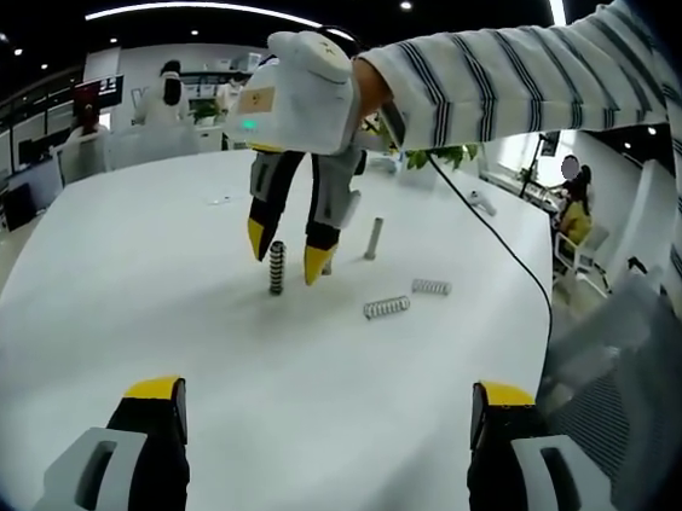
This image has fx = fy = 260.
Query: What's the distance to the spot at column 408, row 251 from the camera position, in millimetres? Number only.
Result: 399
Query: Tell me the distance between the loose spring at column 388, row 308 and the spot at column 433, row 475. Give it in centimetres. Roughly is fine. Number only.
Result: 17
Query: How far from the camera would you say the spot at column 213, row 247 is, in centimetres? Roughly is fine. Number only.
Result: 32
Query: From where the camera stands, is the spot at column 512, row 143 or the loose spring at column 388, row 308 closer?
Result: loose spring at column 388, row 308
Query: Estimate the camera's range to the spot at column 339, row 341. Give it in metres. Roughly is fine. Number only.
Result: 0.22
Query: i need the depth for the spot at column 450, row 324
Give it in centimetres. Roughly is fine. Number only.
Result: 26
